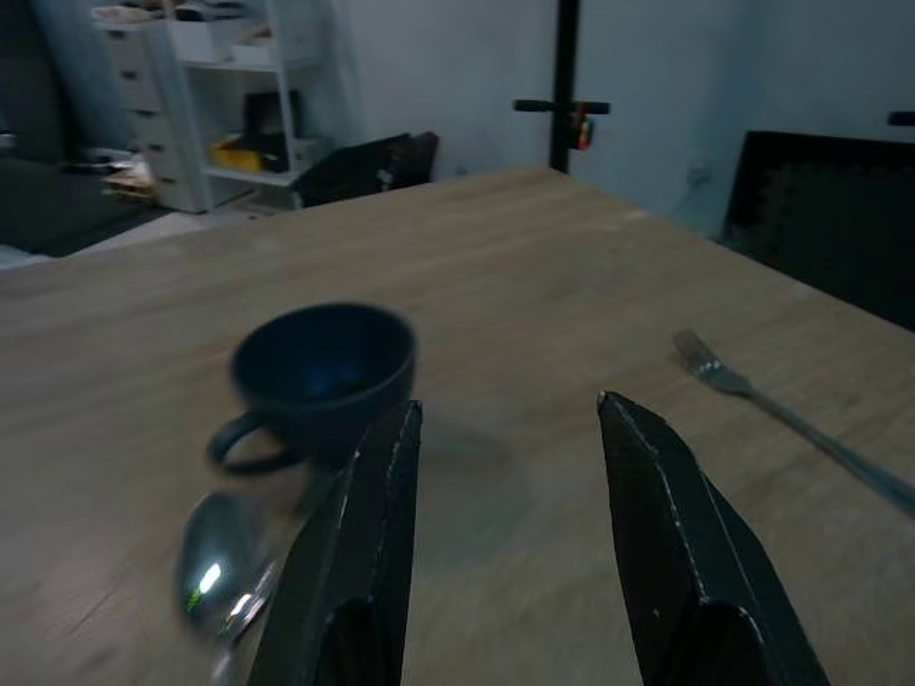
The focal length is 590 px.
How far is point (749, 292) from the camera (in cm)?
46.9
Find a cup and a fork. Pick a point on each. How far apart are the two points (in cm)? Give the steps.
Cup: pixel (322, 370), depth: about 33.6 cm
Fork: pixel (706, 365), depth: about 38.8 cm
Difference across the image: about 24.0 cm
Depth difference = 38.8 - 33.6 = 5.2 cm
Straight-line distance = sqrt(difference across the image^2 + depth difference^2) = sqrt(24.0^2 + 5.2^2) = 24.6 cm
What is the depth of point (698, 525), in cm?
7.4
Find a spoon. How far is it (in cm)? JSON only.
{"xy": [226, 568], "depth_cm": 25.3}
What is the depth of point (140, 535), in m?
0.290
